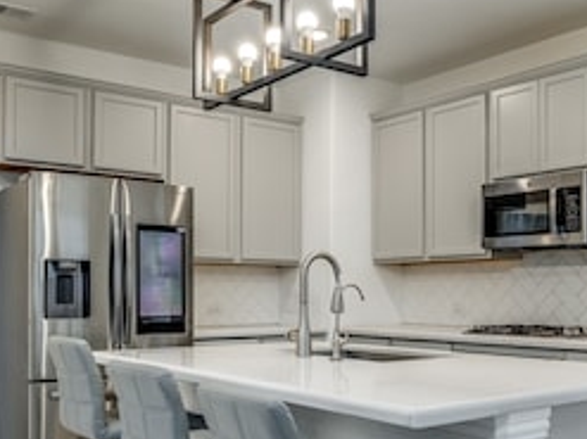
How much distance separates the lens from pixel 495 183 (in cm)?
448

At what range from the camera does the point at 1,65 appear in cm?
464

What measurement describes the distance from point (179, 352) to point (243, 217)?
7.43 feet

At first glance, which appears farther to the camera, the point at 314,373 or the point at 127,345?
the point at 127,345

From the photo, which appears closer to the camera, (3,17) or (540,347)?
(540,347)

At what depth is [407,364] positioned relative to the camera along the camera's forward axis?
2440 mm

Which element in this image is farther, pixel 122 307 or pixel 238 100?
pixel 122 307

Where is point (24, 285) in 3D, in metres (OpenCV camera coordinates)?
(-1.39, 0.37, 4.30)

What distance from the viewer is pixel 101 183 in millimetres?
4419

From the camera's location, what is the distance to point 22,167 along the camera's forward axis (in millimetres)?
4735

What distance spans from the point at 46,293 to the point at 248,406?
2.87 meters

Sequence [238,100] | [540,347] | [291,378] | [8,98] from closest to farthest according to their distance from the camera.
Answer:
[291,378] → [238,100] → [540,347] → [8,98]

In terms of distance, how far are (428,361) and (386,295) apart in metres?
3.11

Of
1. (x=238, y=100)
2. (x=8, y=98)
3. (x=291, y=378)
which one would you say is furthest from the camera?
(x=8, y=98)

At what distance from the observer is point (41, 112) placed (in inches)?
186

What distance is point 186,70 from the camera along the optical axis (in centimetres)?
561

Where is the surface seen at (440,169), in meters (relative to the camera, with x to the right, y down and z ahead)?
(0.96, -0.31, 4.99)

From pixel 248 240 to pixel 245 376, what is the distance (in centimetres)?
316

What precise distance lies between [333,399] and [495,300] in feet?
11.4

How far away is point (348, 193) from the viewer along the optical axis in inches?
214

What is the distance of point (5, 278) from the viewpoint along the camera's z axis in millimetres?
4549

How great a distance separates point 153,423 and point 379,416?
0.94 m

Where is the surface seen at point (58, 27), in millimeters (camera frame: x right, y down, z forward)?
(-1338, -1095, 4890)
